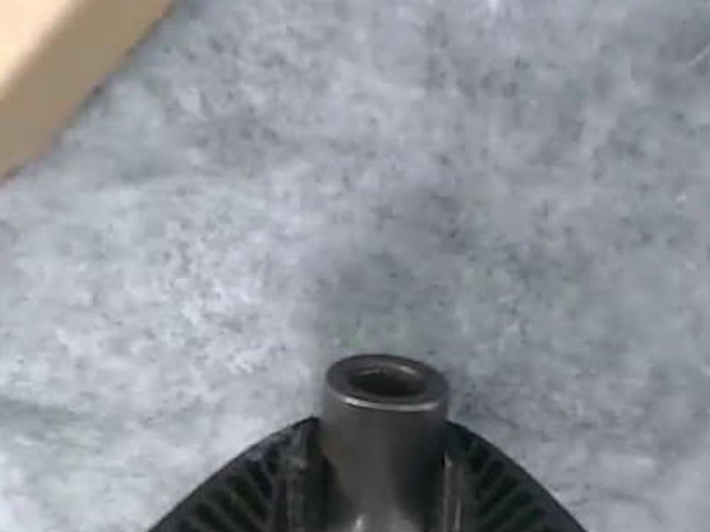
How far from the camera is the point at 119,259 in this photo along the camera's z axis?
12.0 cm

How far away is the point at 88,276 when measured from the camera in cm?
12.1

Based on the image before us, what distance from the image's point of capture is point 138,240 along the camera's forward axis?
11.9 centimetres

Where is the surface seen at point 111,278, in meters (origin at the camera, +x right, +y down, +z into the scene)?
(-0.036, 0.002, 0.120)

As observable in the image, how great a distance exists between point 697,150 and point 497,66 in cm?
3.1

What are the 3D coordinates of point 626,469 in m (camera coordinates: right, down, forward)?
(0.044, 0.033, 0.121)

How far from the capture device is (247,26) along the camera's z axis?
4.28 inches

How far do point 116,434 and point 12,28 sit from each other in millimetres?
76

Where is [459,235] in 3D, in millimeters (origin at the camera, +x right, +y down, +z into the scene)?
(15, -5, 114)

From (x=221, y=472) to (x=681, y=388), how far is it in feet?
0.23

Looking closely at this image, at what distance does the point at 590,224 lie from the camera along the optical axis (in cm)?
11.1

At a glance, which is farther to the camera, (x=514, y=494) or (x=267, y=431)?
(x=267, y=431)

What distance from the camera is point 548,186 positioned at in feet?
0.36

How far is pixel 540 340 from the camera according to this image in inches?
4.60

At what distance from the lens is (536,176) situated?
0.11m

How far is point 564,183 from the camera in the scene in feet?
0.36

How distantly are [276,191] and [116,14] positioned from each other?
0.04 metres

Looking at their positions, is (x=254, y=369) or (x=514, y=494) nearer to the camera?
(x=514, y=494)
